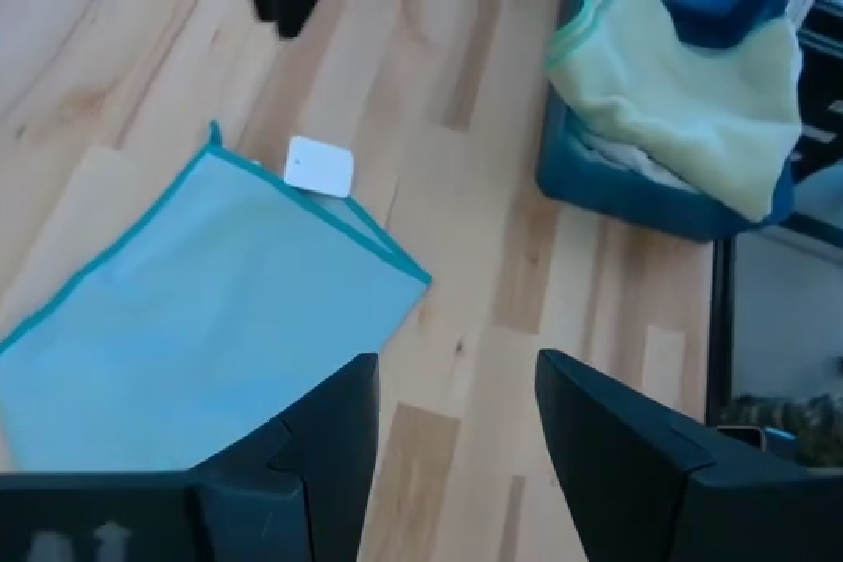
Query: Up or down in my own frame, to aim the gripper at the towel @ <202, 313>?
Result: down
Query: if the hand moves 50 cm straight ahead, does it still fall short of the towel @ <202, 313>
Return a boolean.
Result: False
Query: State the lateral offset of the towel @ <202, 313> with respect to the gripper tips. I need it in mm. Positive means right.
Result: -150
